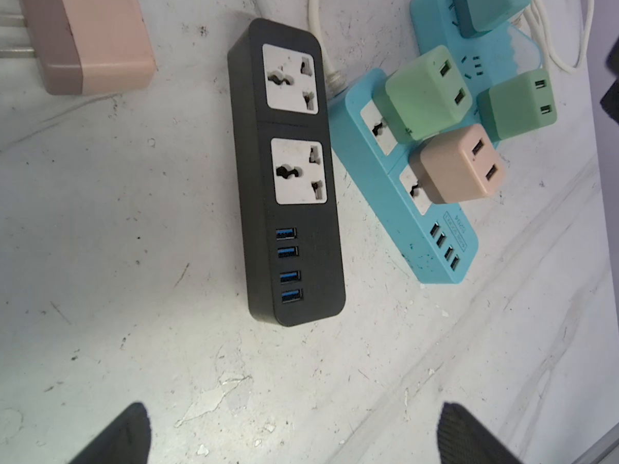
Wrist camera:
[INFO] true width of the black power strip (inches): 2.2
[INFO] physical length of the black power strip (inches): 6.2
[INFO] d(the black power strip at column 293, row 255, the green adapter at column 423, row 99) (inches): 4.6
